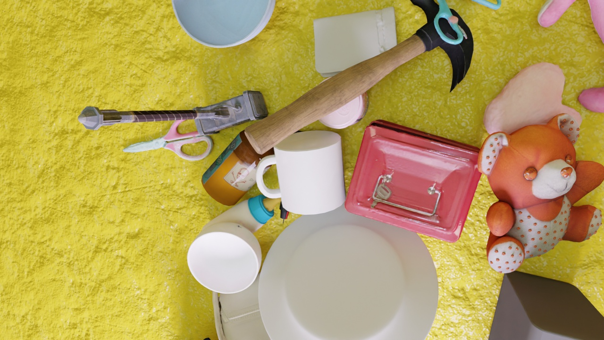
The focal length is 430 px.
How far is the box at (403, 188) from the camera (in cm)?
57.2
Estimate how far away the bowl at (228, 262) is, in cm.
63.2
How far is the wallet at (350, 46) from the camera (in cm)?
59.6
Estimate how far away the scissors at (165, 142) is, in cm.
71.1
